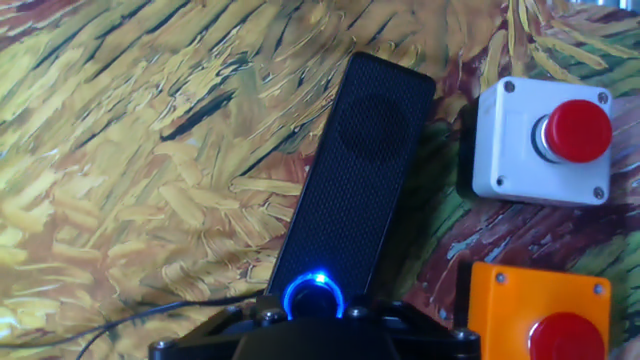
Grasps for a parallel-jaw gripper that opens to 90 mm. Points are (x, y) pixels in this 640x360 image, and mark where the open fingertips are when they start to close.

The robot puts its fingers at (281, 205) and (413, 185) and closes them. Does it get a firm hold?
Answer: Yes

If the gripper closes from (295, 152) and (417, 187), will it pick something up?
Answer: Yes

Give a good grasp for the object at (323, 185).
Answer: [[295, 164], [407, 204]]

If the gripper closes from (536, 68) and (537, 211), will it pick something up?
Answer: Yes

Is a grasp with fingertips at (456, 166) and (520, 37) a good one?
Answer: No

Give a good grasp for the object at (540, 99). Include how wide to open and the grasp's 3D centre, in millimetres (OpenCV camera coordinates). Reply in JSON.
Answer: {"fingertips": [[527, 202], [589, 71]], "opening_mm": 90, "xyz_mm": [140, -24, 270]}

